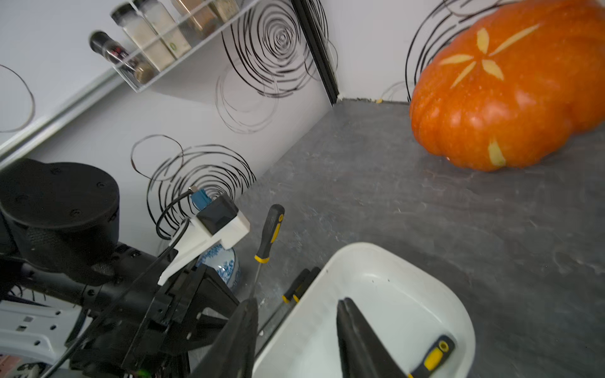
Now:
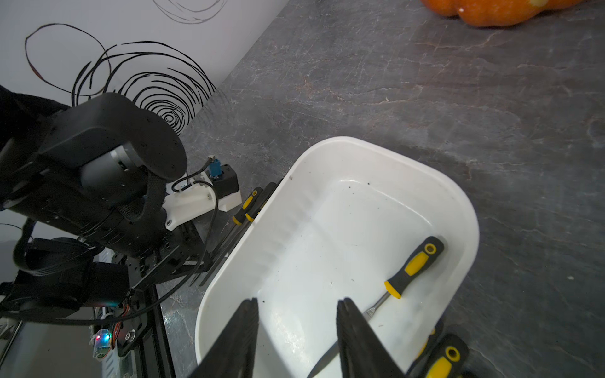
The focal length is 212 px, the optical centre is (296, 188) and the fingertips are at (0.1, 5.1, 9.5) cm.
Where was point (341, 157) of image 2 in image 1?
[365, 257]
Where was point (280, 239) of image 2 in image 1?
[314, 323]
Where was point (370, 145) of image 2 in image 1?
[389, 253]
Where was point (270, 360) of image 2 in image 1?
out of view
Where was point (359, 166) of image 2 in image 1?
[380, 265]
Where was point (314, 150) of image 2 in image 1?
[344, 251]
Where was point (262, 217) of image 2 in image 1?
[304, 303]
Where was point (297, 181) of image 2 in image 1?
[331, 274]
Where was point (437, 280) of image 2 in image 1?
[451, 376]
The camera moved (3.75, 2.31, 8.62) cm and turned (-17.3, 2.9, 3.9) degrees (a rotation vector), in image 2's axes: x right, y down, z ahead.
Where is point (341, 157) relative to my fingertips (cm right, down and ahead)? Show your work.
In image 1: (365, 257)
Lens distortion: small, but non-square pixels can throw off triangulation
Depth by eye: about 23.0 cm
Right of the camera: about 4.9 cm
Down from the camera: about -3.2 cm
From the fingertips = (right, down, depth) - fingertips = (4.9, -3.2, 23.0) - (0.1, 5.1, 9.5) = (4.8, -8.3, 13.5) cm
Would closing now pinch that exact spot? no
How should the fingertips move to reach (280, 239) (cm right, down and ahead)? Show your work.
In image 1: (314, 323)
Lens distortion: small
With the camera's turn undone = (314, 323) rotated by (17.3, -2.9, -3.9) degrees = (308, 244)
Parallax in x = 308 - 280 = 28 px
Pixels from centre = 308 - 296 = 12 px
Depth = (focal length * move right - pixels from centre * move ahead) / parallax = (212 * 3.75 - 12 * 8.62) / 28 = (795 - 103.44) / 28 = 691.56 / 28 = 24.7 cm
Right of the camera: about -1.9 cm
Down from the camera: about 5.6 cm
From the fingertips = (right, down, depth) - fingertips = (-1.9, 5.6, 24.7) - (0.1, 5.1, 9.5) = (-2.0, 0.5, 15.2) cm
Would closing now pinch that exact spot? no
